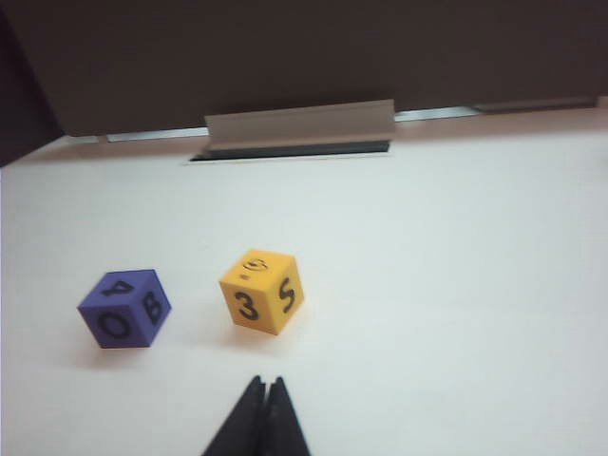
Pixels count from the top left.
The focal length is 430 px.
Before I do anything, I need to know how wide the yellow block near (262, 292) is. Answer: 7.8 cm
